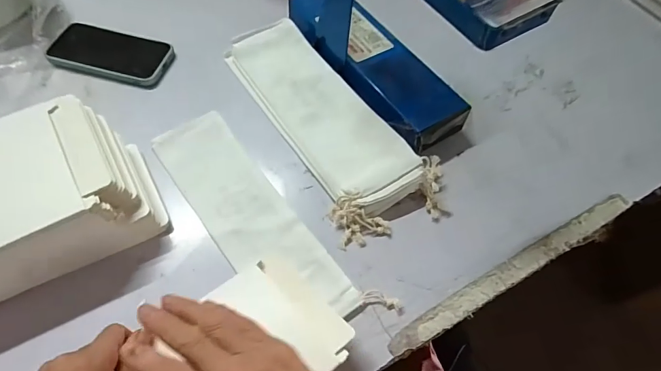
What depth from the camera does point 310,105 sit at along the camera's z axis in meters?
0.507

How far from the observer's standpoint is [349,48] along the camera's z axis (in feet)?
1.736

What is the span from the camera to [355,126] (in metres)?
0.480

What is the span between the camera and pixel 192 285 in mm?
388

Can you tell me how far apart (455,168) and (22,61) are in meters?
0.573

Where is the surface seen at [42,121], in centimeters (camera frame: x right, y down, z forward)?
(-27.4, -6.0, 37.1)

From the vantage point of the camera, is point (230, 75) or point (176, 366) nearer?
point (176, 366)

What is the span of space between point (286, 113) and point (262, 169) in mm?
84

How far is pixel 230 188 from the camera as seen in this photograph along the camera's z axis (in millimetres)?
449

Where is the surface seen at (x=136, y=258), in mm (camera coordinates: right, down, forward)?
(-205, 77, 408)

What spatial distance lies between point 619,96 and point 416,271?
1.315 ft

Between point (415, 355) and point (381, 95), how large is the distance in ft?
1.094

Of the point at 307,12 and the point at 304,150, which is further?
the point at 307,12

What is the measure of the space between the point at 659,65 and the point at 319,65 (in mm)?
493

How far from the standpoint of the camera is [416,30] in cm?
60.3

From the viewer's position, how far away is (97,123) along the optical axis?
403mm

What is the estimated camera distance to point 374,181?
0.433 metres

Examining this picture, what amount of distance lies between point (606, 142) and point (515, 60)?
6.47 inches

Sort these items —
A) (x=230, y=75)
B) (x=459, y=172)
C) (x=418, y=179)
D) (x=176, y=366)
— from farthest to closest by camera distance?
(x=230, y=75) > (x=459, y=172) > (x=418, y=179) > (x=176, y=366)

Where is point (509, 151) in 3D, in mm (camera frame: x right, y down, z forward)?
(214, -40, 498)

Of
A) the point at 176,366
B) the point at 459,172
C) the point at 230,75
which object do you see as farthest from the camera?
the point at 230,75

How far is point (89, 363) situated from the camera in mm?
265

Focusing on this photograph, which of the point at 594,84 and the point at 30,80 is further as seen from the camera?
the point at 594,84
